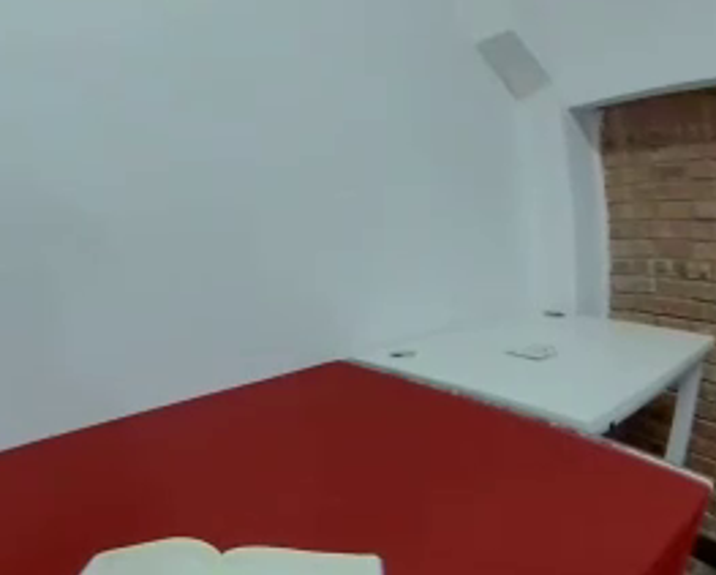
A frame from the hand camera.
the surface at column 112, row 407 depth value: 28.4 in
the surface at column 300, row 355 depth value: 38.9 in
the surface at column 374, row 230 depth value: 44.2 in
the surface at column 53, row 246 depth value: 26.8 in
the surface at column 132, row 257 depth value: 30.3 in
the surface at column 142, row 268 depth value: 30.8 in
